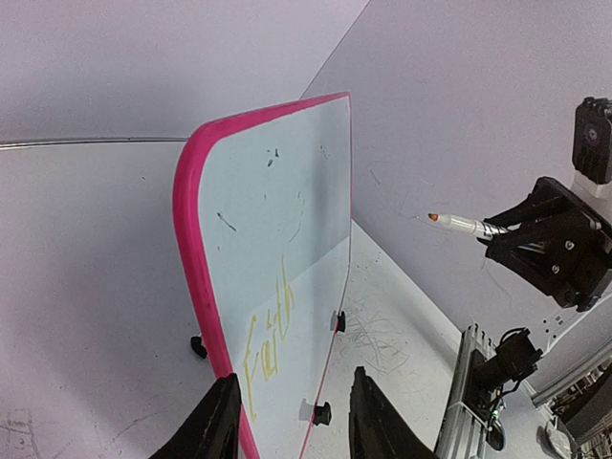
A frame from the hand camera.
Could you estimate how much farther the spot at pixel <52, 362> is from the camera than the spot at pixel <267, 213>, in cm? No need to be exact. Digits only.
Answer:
7
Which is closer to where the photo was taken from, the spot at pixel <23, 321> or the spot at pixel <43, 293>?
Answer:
spot at pixel <23, 321>
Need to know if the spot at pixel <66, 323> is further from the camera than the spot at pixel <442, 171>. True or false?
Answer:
False.
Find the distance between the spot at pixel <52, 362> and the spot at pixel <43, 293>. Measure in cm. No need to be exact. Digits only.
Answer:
7
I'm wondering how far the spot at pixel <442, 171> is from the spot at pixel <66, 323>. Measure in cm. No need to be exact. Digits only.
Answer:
75
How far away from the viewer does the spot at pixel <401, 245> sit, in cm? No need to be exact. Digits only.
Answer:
77
